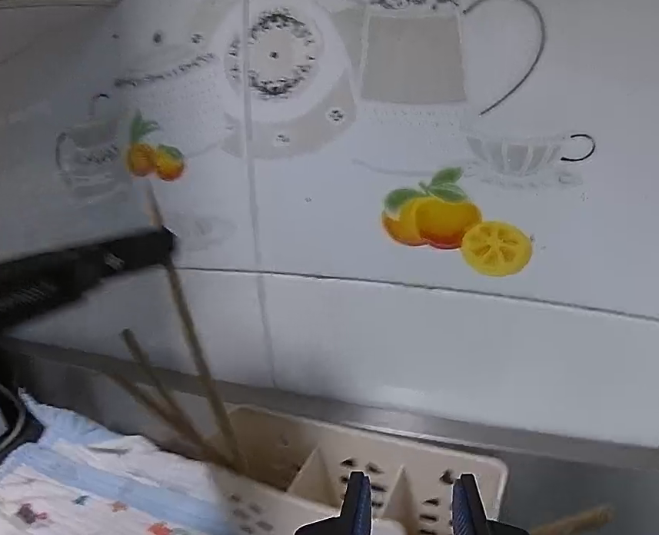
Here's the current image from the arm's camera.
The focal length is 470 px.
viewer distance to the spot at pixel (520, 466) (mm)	314
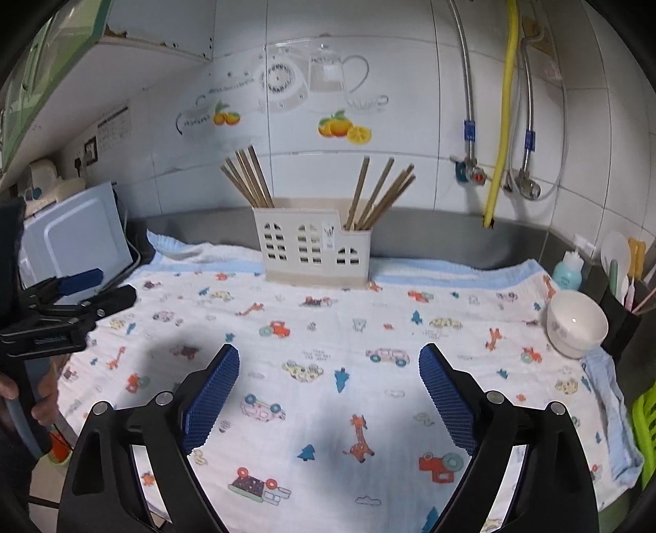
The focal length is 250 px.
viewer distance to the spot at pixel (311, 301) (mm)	408
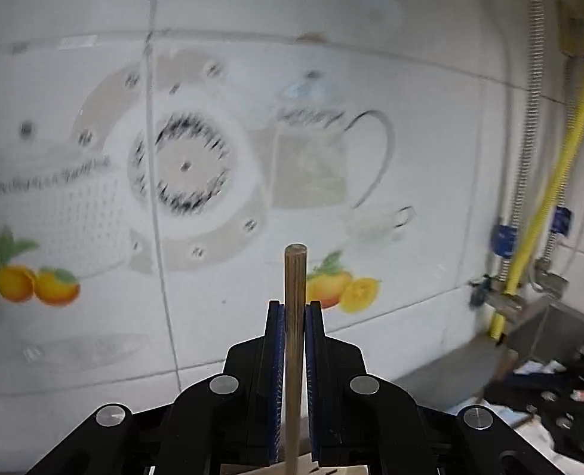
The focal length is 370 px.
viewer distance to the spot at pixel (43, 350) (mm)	222
